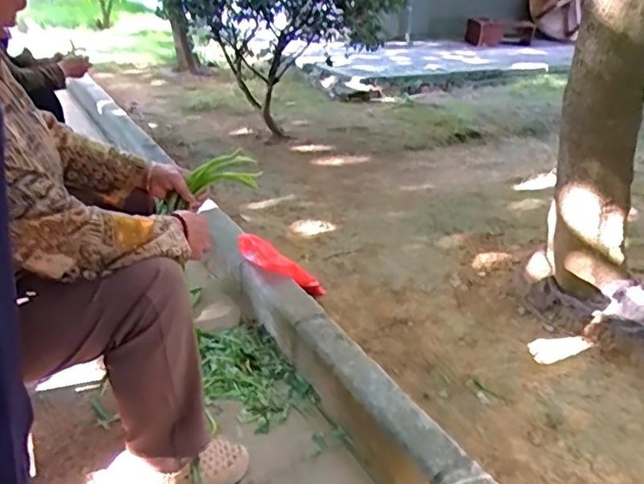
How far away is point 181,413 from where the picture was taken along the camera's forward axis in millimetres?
961

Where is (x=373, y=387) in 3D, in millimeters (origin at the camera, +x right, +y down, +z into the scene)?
(104, 292, 1160)

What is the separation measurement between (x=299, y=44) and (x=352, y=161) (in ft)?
1.91

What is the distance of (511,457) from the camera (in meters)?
1.14

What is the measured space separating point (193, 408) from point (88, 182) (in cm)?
47.6

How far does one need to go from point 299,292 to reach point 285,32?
1606 millimetres

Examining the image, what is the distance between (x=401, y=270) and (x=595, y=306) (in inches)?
20.49

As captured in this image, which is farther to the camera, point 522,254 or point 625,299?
point 522,254

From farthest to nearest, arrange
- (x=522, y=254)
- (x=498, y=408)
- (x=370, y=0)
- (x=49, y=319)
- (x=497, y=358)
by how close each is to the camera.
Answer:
(x=370, y=0), (x=522, y=254), (x=497, y=358), (x=498, y=408), (x=49, y=319)

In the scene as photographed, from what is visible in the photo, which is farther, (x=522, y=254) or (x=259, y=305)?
(x=522, y=254)

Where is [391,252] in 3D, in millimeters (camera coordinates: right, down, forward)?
(218, 31, 1808)

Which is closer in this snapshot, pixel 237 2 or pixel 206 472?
pixel 206 472

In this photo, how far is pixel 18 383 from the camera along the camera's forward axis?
685 mm

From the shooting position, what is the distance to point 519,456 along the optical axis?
1.14 metres

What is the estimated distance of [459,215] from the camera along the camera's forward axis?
2.11 meters

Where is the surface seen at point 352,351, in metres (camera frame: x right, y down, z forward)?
(0.068, 0.243, 1.276)

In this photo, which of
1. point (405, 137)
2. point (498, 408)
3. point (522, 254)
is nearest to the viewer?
point (498, 408)

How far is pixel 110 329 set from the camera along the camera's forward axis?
839 mm

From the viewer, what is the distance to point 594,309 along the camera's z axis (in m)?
1.47

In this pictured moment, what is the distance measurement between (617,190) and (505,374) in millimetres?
563

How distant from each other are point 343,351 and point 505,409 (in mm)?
367

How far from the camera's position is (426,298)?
156.8 centimetres

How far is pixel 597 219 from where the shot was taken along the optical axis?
148.2 centimetres
